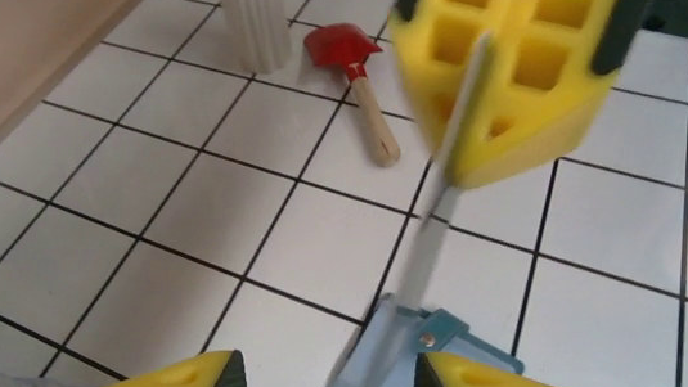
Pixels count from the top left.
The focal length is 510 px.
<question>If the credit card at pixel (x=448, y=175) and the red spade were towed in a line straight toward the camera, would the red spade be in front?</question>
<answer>no</answer>
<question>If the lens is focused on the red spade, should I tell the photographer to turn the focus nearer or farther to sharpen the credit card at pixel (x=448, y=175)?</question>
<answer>nearer</answer>
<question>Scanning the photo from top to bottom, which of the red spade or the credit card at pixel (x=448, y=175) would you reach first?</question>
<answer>the red spade</answer>
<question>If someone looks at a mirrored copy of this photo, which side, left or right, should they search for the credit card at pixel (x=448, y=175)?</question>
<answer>left</answer>
